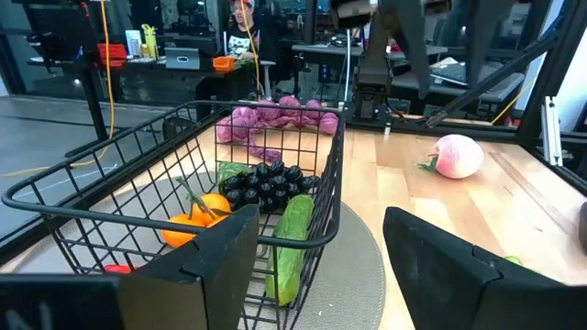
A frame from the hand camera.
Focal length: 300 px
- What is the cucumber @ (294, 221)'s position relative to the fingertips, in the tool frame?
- left 12 mm; down 118 mm; forward 199 mm
